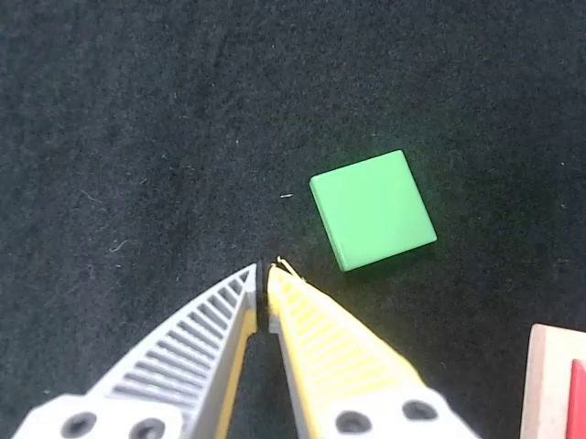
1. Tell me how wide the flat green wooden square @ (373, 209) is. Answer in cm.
3.5
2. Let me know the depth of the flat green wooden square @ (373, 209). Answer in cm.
14.5
